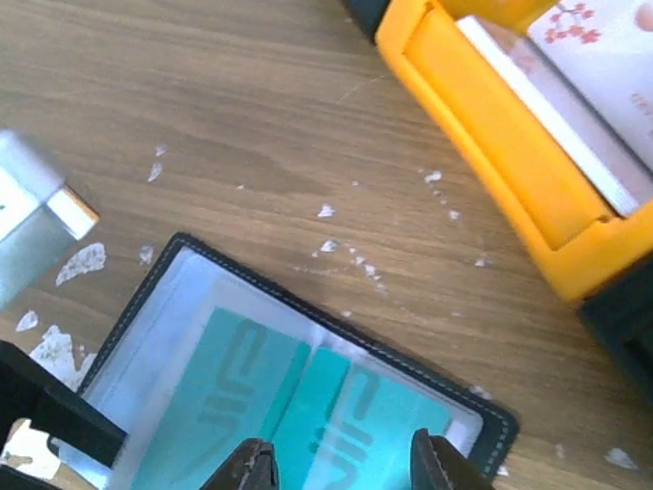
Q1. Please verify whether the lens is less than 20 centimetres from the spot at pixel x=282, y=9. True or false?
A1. False

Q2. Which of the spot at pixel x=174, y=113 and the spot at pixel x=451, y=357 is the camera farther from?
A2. spot at pixel x=174, y=113

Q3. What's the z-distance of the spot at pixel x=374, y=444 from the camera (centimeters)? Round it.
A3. 18

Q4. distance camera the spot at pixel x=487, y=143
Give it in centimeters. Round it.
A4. 18

